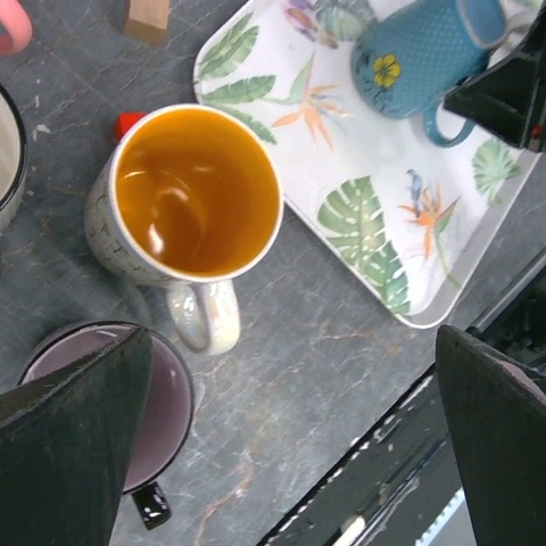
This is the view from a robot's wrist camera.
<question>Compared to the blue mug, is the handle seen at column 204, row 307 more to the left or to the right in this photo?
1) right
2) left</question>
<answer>2) left</answer>
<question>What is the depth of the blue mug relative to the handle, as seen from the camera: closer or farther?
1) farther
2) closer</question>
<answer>1) farther</answer>
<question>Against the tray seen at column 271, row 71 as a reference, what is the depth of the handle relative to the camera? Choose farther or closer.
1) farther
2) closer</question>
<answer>2) closer</answer>
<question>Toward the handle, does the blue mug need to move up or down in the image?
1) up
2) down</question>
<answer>2) down</answer>
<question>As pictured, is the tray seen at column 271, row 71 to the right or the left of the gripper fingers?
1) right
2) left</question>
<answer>2) left</answer>
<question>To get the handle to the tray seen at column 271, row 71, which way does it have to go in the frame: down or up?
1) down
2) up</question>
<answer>2) up</answer>
